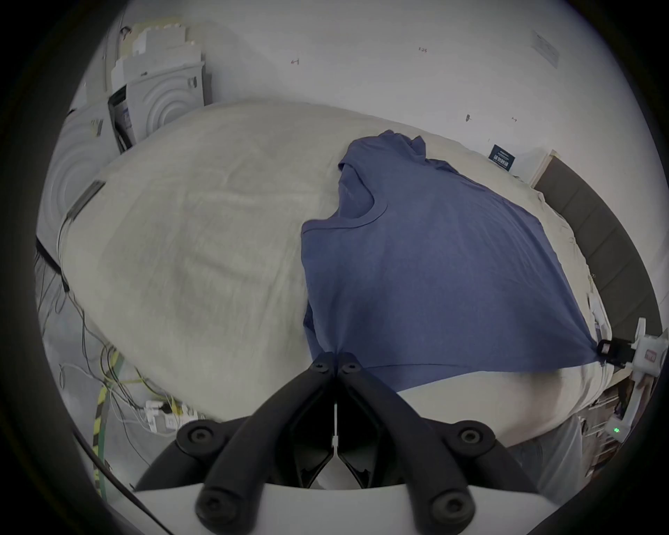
- closest to cam between point [295, 346] and point [254, 243]? Answer in a sentence.
- The closer one is point [295, 346].
- So how far away from us is point [200, 408] in this picture? [cm] Tell me briefly.
- Close to 11.0 centimeters.
- Judging from the image, how far is point [300, 210] from point [240, 384]? [cm] Answer in a sentence.
- It's about 20.6 centimeters.
- How much distance separates the camera from point [300, 210]? [cm] Tell me briefly.
- Roughly 24.6 centimeters from the viewpoint.
- I'd like the distance from the camera to point [486, 267]. [cm] Answer in a sentence.
- Point [486, 267] sits about 24.3 centimeters away.
- Judge whether point [318, 229] lies more than 30 centimeters away from the camera. (yes/no)
- No
- Give the depth of point [240, 384] relative to the camera. [cm] Answer in a sentence.
- It's roughly 12.9 centimeters from the lens.
